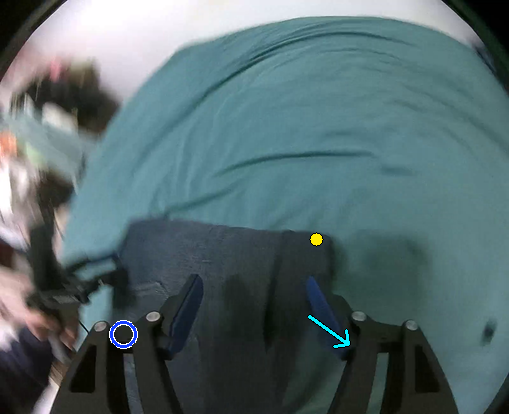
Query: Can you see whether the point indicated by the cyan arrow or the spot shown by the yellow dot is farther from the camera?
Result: the spot shown by the yellow dot
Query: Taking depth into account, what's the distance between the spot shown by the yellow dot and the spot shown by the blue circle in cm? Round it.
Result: 15 cm
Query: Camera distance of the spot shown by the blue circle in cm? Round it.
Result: 6 cm
